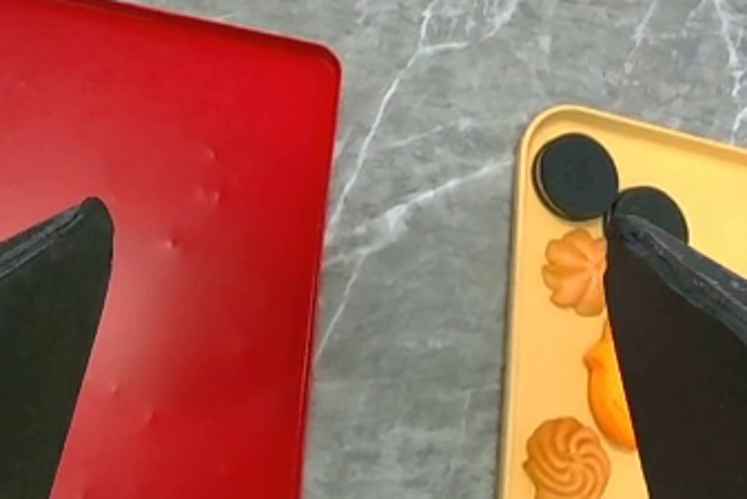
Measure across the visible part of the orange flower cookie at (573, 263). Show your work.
True span ≈ 4.0 cm
Opposite edges: (572, 308), (575, 228)
Span in the image = √((575 − 572)² + (308 − 228)²) = 80 px
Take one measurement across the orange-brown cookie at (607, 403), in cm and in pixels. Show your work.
True span ≈ 4.7 cm
Opposite edges: (594, 345), (618, 447)
Span in the image = √((618 − 594)² + (447 − 345)²) = 105 px
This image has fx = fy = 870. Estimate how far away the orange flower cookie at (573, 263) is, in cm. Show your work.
Distance = focal length × true span ÷ span in the image = 870 × 4.0 ÷ 80 = 43.5 cm
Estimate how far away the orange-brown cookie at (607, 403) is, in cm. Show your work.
Distance = focal length × true span ÷ span in the image = 870 × 4.7 ÷ 105 = 38.9 cm
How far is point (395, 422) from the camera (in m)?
0.384
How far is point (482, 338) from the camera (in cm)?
41.2
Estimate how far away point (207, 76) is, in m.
0.411
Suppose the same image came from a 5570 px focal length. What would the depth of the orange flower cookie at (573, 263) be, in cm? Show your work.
Distance = focal length × true span ÷ span in the image = 5570 × 4.0 ÷ 80 = 278.5 cm
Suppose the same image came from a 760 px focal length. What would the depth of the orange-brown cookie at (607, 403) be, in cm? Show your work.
Distance = focal length × true span ÷ span in the image = 760 × 4.7 ÷ 105 = 34.0 cm
